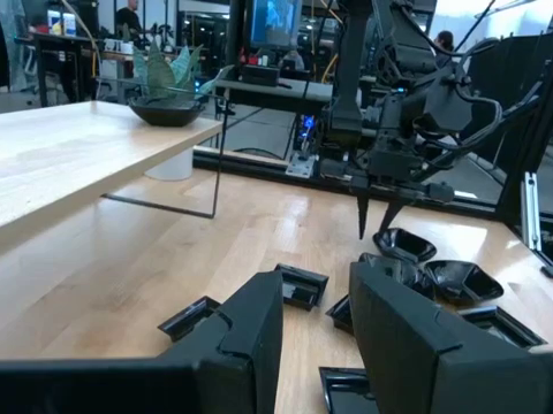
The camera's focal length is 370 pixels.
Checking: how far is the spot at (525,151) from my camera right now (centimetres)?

67.6 cm

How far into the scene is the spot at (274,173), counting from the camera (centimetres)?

77.2 cm

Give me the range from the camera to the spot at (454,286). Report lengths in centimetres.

42.9 cm

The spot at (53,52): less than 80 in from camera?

No

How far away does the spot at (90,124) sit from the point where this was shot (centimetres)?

40.7 cm

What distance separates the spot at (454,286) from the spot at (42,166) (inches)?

16.9 in

